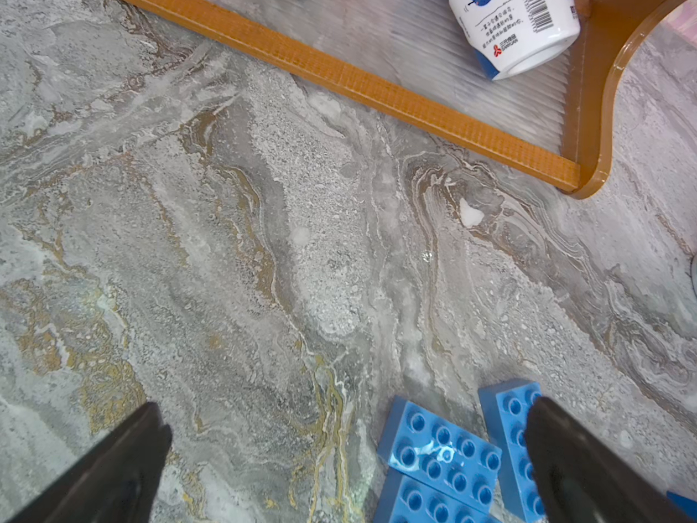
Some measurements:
Question: What lateral correction lines the TCP up with the blue brick located at <424, 448> (cm)?
Answer: Right 4.1 centimetres

Question: Suppose you drive the end effector forward by 3 centimetres. Would you still come up short of the blue brick located at <424, 448>? (yes/no)
Answer: Yes

Question: As viewed from the wrist camera, by how much is the blue brick located at <424, 448> above or below the gripper's line (cm)?
Answer: Down 11.3 centimetres

